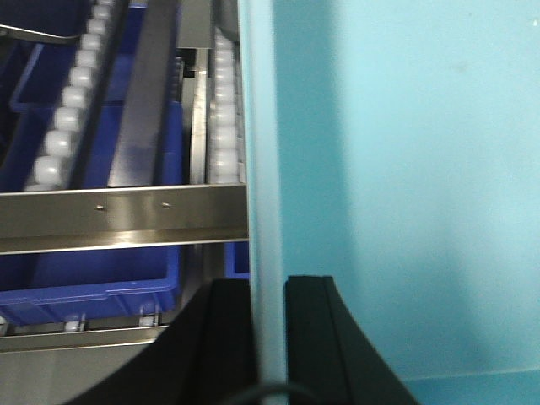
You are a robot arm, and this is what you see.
From the viewpoint of this photo, the point at column 357, row 202 is 0.206 meters away.
From the viewpoint of this photo, the point at column 218, row 169 is 0.441 meters away.
From the viewpoint of this photo, the point at column 91, row 225 is 0.408 meters away.
From the viewpoint of this photo, the point at column 204, row 350 is 0.081 meters away.
From the viewpoint of this photo, the point at column 480, row 337 is 0.201 meters away.
From the viewpoint of this photo, the point at column 326, row 187 is 0.210 meters away.
